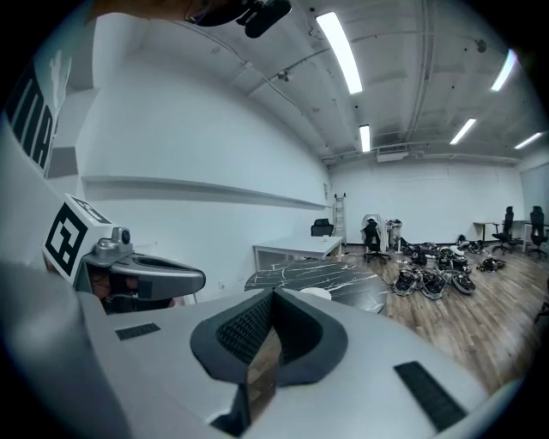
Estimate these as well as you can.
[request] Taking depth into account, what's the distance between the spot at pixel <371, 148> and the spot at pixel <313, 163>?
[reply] 1.86 m
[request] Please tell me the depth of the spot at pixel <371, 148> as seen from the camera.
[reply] 2.98 m
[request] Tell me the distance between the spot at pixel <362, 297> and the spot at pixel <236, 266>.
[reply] 1.39 m
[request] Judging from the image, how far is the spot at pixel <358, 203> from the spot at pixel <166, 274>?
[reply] 4.89 m
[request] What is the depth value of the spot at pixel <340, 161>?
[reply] 4.18 m
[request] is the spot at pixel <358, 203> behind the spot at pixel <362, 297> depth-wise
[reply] Yes
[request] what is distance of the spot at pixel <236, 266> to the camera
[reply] 1.52 m
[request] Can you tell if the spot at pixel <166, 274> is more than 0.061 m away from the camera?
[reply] Yes
